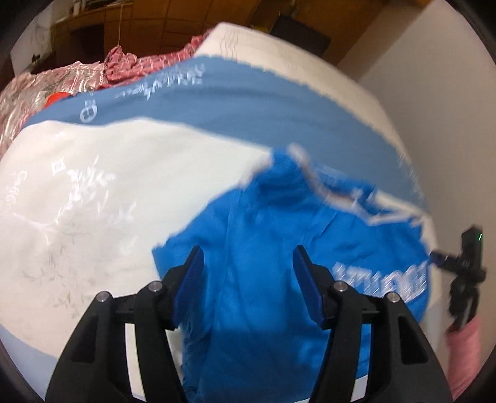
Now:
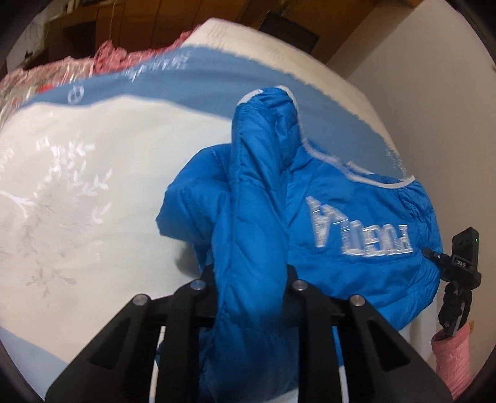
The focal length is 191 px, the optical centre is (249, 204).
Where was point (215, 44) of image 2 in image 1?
[228, 54]
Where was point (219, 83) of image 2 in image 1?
[236, 101]
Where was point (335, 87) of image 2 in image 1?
[348, 96]
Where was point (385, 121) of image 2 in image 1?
[396, 126]
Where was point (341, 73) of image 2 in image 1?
[353, 75]
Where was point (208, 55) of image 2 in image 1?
[223, 68]
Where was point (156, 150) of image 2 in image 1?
[178, 180]
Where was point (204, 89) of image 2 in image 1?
[221, 109]
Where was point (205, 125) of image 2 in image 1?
[225, 151]
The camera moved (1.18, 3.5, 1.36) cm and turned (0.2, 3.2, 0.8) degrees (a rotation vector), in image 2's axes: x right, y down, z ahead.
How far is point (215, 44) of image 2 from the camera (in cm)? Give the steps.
In image 1: (228, 54)
Lens distortion: too large to triangulate
Depth by eye ≈ 37.6 cm
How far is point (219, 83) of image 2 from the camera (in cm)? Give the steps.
In image 1: (236, 101)
Lens distortion: too large to triangulate
Depth by eye ≈ 28.6 cm
